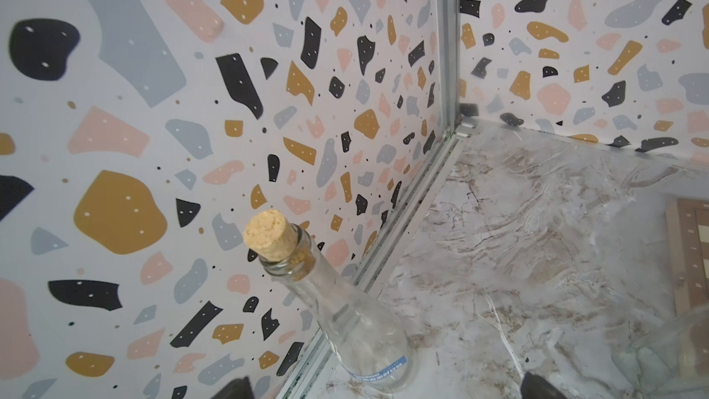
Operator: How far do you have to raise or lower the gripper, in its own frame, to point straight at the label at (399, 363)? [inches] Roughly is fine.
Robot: The up/down move of the end effector in its own frame that lines it up with the label at (399, 363) is 6 in down.
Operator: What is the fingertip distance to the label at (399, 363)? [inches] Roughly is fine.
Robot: 8 in away.
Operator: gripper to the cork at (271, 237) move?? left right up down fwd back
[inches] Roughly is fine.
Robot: The fingertips need to go 2 in to the left, 1 in up and 2 in forward.
